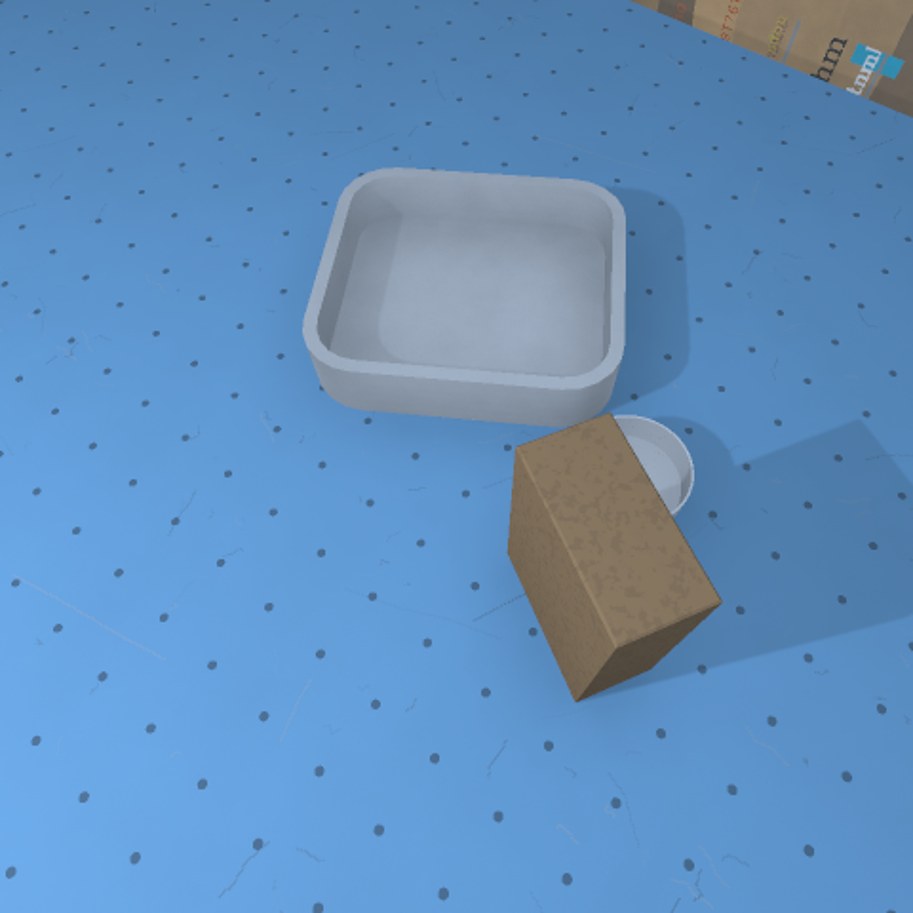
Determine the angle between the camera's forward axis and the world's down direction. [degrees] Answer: Approximately 28°.
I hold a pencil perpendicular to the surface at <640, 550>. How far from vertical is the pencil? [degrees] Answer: Approximately 0°.
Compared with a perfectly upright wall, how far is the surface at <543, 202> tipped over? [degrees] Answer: Approximately 0°.
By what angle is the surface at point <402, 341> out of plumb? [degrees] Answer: Approximately 90°.
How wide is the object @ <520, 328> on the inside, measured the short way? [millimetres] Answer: Approximately 122 mm.
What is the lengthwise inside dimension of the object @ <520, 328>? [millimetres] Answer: Approximately 137 mm.
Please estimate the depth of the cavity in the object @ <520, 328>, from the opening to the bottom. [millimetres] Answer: Approximately 26 mm.
